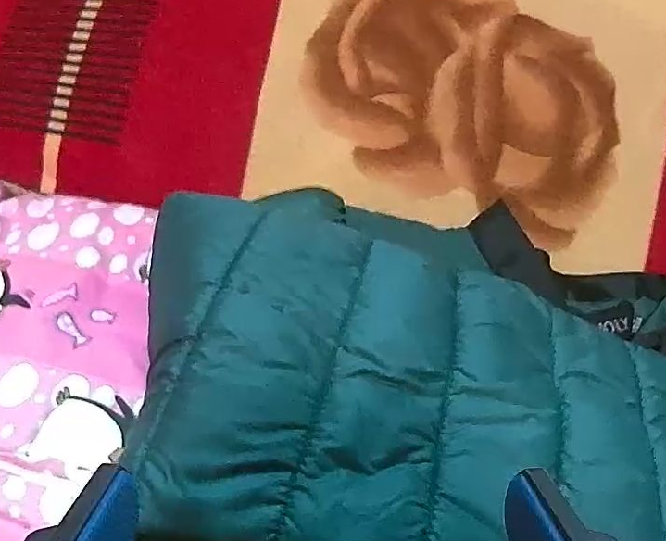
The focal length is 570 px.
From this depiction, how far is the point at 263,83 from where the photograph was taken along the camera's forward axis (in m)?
0.34

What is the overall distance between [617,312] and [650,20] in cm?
19.5

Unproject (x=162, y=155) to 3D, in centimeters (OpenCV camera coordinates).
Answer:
(-10.6, -7.4, 34.3)

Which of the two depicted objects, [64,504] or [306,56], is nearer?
[64,504]

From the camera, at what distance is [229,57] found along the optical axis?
33.6 centimetres

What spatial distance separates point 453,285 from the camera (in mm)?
260

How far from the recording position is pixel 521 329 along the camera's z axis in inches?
9.77

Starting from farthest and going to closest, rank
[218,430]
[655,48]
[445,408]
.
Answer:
1. [655,48]
2. [445,408]
3. [218,430]

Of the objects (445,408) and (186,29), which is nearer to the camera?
(445,408)

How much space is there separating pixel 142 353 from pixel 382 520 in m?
0.14

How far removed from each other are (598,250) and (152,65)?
1.008ft

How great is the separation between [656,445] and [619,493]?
43 millimetres

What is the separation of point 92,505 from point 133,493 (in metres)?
0.01

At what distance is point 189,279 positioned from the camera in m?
0.22

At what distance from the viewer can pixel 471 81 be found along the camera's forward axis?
32.7 centimetres

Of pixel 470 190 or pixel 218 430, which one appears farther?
pixel 470 190

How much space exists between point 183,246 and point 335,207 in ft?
0.31

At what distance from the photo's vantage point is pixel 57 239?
0.973ft

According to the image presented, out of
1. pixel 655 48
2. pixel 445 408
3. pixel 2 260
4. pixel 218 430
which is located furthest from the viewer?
pixel 655 48

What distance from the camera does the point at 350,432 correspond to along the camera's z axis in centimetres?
18.7

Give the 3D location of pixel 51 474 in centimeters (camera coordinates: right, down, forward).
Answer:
(-10.9, 7.6, 19.1)

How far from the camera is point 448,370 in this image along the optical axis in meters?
0.22

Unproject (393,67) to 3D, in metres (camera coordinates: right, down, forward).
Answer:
(0.036, -0.123, 0.328)
